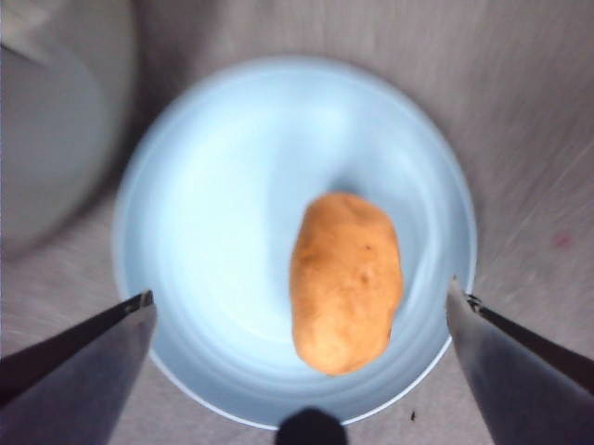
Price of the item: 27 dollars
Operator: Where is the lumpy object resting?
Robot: On the plate.
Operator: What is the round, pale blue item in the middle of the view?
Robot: It is a plate.
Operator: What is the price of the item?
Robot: 27 dollars
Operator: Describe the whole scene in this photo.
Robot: A lumpy orange object sits off-center on a round light-blue plate, which rests on a grayish-brown surface. The tips of a gripper's fingers show at the lower left and lower right, and a blurry gray object is at the upper left. A small dark shape also pokes in at the bottom edge.
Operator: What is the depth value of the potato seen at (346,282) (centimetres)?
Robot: 19.9
